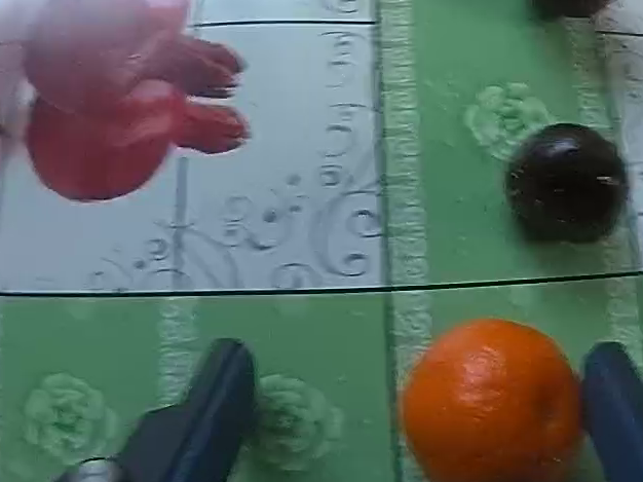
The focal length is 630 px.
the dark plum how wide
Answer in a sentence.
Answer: Measured across, the dark plum comes to 28 mm.
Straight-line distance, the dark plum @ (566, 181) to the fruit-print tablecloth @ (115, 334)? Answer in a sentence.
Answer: The straight-line distance between the dark plum and the fruit-print tablecloth is 103 mm.
